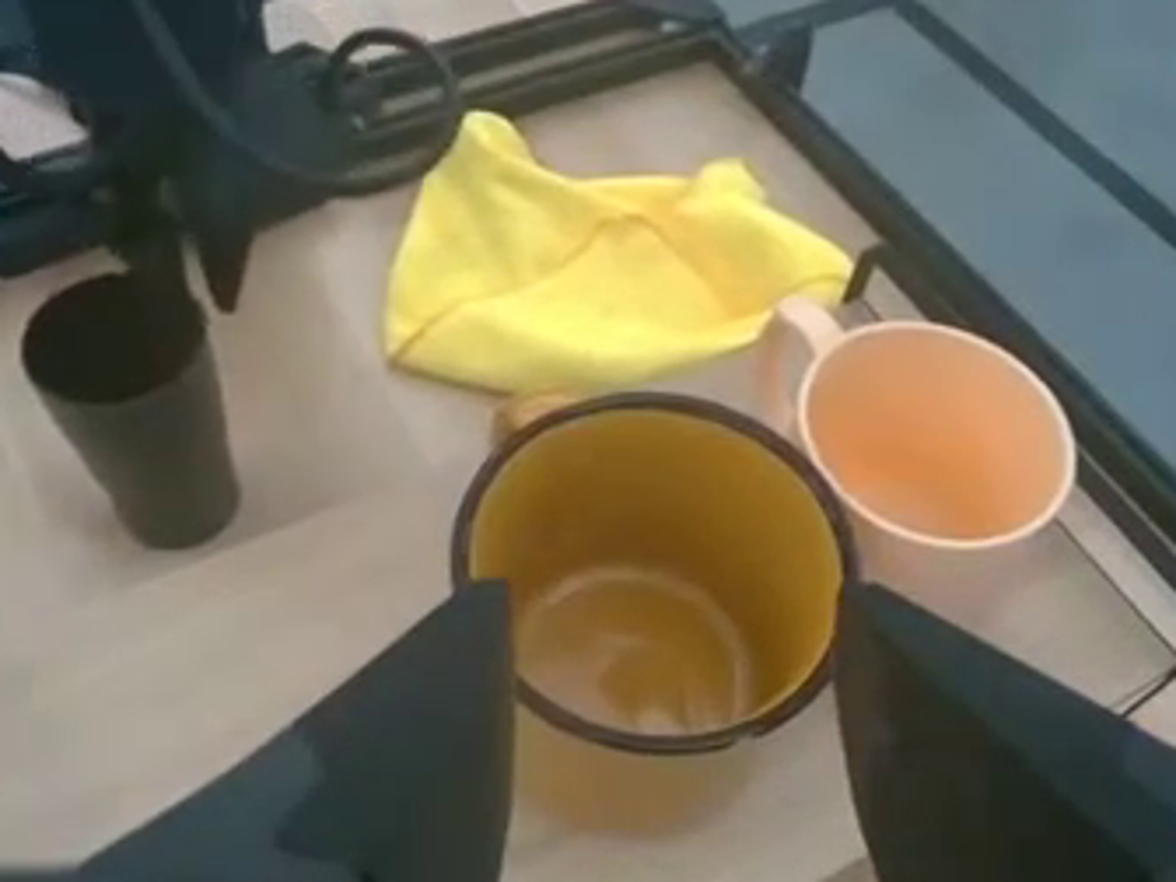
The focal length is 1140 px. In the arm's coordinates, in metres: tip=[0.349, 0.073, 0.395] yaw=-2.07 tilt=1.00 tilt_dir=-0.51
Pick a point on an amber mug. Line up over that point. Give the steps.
Amber mug: pixel (649, 610)
Where the gripper would land: below the picture
Gap right in the picture: about 0.015 m
Gap up in the picture: about 0.145 m
Picture right, in the arm's axes = (cos(yaw), sin(yaw)) = (cos(-2.07), sin(-2.07)) = (-0.479, -0.878)
Picture up, in the arm's axes = (-sin(yaw), cos(yaw)) = (0.878, -0.479)
Move = gap right * picture right + gap up * picture up = 0.015 * (-0.479, -0.878) + 0.145 * (0.878, -0.479) = (0.120, -0.083) m
Target = tip + move = (0.349, 0.073) + (0.120, -0.083) = (0.469, -0.010) m
Distance to move = sqrt(0.120^2 + (-0.083)^2) = 0.146 m
Lined up already (within 0.02 m)? 0.146 >= 0.02, so no
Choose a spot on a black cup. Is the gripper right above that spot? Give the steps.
Black cup: pixel (138, 400)
Where the gripper would land: below the picture
Gap right in the picture: about -0.194 m
Gap up in the picture: about 0.251 m
Picture right, in the arm's axes = (cos(yaw), sin(yaw)) = (cos(-2.07), sin(-2.07)) = (-0.479, -0.878)
Picture up, in the arm's axes = (-sin(yaw), cos(yaw)) = (0.878, -0.479)
Move = gap right * picture right + gap up * picture up = -0.194 * (-0.479, -0.878) + 0.251 * (0.878, -0.479) = (0.313, 0.050) m
Target = tip + move = (0.349, 0.073) + (0.313, 0.050) = (0.662, 0.123) m
Distance to move = sqrt(0.313^2 + 0.050^2) = 0.317 m
Lined up (within 0.02 m)? 0.317 >= 0.02, so no
